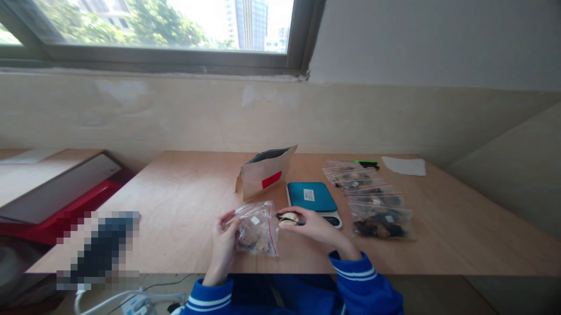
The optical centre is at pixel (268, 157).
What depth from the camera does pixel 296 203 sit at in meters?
0.405

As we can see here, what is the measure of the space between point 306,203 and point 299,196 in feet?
0.118

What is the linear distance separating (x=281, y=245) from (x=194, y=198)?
302 mm

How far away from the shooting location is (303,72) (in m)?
0.418

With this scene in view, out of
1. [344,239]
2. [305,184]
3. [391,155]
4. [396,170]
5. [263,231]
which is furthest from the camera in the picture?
[391,155]

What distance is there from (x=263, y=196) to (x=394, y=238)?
1.174 ft

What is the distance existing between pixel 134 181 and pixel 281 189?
1.673 feet

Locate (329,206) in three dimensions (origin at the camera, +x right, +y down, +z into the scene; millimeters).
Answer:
(173, 182, 395)

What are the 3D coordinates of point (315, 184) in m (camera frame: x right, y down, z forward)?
(0.159, 0.118, 0.469)

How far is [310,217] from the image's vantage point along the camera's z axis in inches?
11.57

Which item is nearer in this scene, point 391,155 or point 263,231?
point 263,231

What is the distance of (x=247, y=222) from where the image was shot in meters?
0.351

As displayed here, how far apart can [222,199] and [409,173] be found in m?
0.742

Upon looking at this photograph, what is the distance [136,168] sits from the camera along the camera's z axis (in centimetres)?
73.9

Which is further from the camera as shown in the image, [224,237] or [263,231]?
[263,231]

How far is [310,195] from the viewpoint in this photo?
1.410ft

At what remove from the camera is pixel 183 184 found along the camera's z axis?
48.4 cm

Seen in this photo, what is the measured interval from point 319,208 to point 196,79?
62.8cm

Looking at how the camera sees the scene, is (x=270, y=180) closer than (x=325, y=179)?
Yes

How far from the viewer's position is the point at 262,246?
0.319 meters

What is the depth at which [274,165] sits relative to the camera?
32.5 cm

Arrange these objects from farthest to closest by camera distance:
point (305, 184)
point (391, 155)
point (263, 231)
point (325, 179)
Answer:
point (391, 155) > point (325, 179) > point (305, 184) > point (263, 231)

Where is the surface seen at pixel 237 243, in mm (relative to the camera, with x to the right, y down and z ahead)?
(-68, 258, 320)
